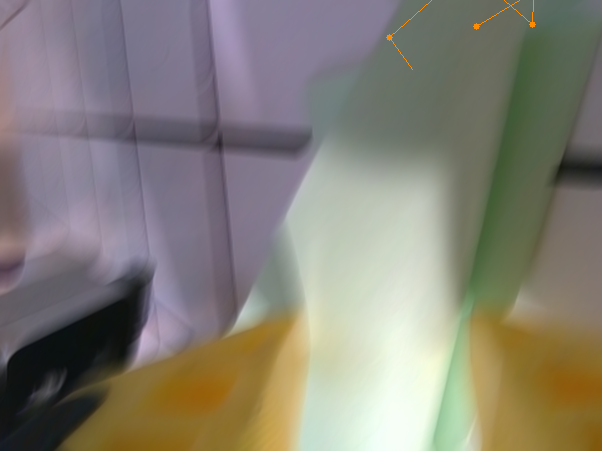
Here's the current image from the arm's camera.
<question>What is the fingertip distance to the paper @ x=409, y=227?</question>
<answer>2.4 cm</answer>
